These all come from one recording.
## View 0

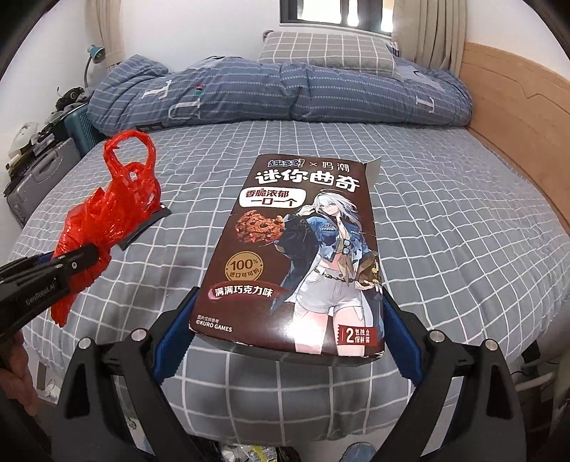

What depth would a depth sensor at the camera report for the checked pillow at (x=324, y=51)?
700 mm.
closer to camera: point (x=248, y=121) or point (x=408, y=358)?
Point (x=408, y=358).
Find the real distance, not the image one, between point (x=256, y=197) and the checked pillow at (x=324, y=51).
951 mm.
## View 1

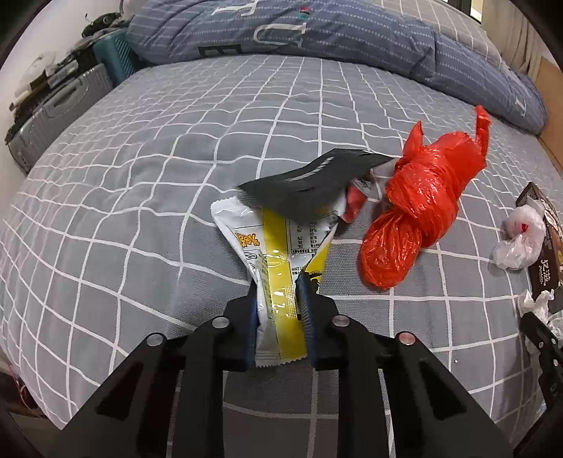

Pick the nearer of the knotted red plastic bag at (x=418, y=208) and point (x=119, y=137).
The knotted red plastic bag at (x=418, y=208).
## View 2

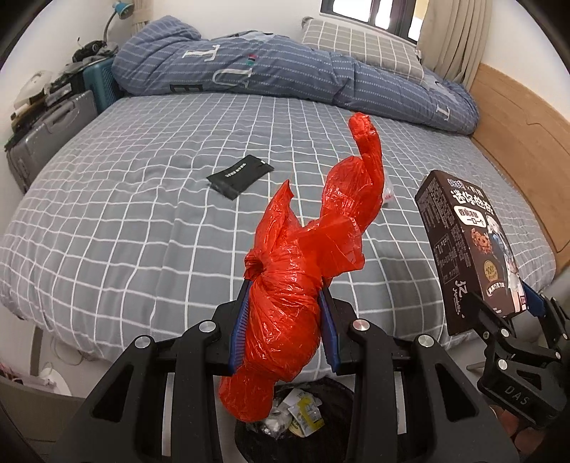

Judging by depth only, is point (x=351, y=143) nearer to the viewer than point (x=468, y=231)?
No.
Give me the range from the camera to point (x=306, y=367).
210 mm.
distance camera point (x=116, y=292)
210 mm.
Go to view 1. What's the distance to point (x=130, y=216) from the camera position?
149 mm.
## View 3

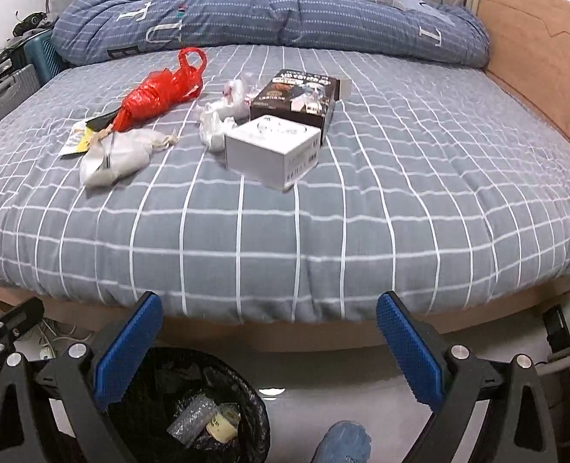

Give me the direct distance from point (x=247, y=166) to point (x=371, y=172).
135 mm.
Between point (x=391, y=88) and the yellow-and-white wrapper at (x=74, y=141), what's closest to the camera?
The yellow-and-white wrapper at (x=74, y=141).
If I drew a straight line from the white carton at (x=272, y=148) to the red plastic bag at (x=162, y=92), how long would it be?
254 mm.
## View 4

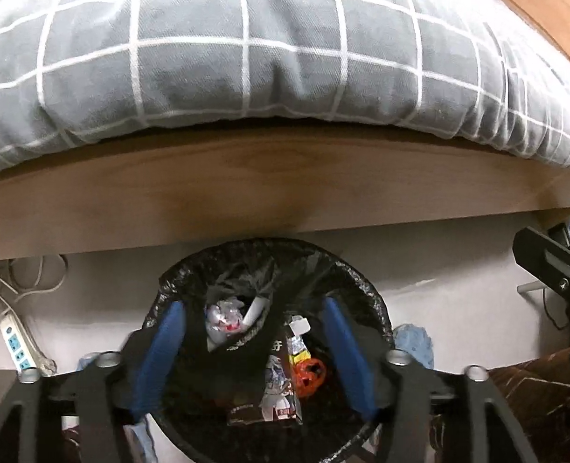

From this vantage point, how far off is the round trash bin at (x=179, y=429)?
236 mm.
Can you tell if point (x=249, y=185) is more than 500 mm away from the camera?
No.
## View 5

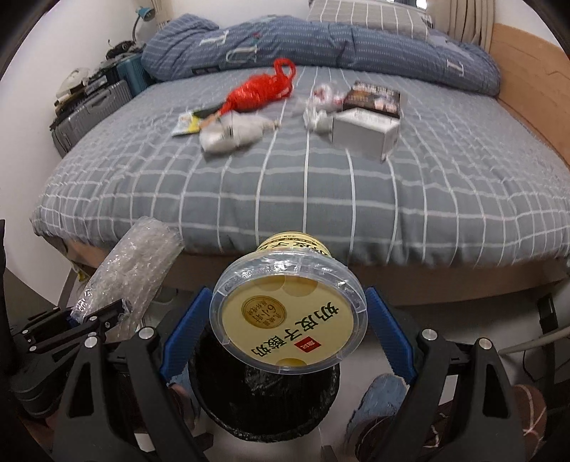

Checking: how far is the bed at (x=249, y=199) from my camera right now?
228 mm.
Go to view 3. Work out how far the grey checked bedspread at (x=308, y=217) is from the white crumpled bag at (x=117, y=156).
205 mm.
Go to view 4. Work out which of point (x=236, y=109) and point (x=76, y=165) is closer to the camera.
Point (x=236, y=109).
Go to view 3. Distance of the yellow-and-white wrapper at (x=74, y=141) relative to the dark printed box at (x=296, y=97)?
332 mm.
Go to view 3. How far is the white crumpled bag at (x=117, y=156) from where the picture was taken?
229 mm.
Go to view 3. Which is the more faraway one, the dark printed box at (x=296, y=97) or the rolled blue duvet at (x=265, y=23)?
The rolled blue duvet.
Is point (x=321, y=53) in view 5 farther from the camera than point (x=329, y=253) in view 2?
Yes.
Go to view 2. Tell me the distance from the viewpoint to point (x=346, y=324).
78 mm.
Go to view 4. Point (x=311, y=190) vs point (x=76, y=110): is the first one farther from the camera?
Yes.
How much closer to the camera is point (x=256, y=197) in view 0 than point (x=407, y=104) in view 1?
164 mm.
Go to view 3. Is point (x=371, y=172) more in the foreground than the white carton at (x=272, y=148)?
No.
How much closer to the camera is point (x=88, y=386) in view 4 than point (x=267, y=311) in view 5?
52 mm.
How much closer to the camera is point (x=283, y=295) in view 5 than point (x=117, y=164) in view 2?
257 mm.
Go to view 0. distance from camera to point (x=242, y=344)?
84 mm.
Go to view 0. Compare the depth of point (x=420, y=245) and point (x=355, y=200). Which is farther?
Point (x=420, y=245).
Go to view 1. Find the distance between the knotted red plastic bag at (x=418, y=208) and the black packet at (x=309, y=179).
74 mm.
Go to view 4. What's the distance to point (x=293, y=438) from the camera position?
290 mm.
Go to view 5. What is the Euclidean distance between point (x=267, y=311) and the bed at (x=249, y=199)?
146 mm.
